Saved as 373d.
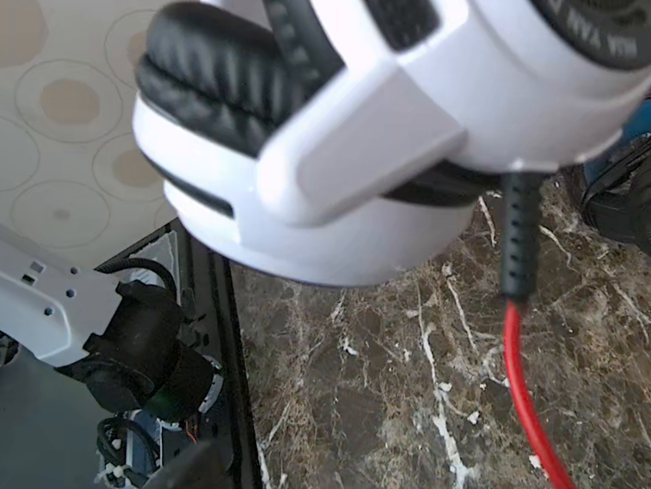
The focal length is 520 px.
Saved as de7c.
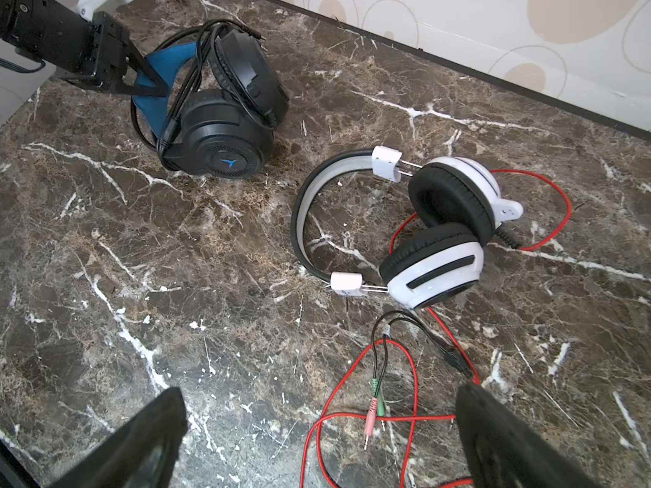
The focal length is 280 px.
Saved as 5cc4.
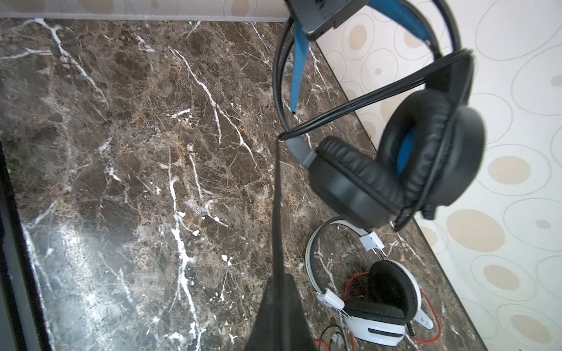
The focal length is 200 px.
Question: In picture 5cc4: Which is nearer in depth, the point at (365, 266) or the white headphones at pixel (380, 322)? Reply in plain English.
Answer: Looks like the white headphones at pixel (380, 322).

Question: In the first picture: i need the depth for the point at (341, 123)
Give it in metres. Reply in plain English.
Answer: Roughly 0.092 m.

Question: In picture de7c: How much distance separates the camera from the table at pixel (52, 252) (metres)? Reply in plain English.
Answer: It's 0.390 m away.

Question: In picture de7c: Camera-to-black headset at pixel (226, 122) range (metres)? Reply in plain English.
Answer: The black headset at pixel (226, 122) sits about 0.306 m away.

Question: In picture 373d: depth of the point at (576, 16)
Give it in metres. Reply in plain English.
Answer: Roughly 0.076 m from the viewpoint.

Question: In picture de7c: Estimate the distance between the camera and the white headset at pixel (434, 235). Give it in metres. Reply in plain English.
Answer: Approximately 0.250 m.

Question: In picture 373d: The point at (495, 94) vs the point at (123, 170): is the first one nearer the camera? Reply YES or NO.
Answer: YES

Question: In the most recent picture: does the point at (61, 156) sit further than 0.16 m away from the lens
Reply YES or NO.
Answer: YES

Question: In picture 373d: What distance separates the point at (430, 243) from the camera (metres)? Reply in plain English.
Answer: It's roughly 0.129 m from the lens.

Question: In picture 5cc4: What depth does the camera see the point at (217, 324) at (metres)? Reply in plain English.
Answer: 0.306 m, roughly.

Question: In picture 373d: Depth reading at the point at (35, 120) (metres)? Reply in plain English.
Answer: Its depth is about 0.743 m.

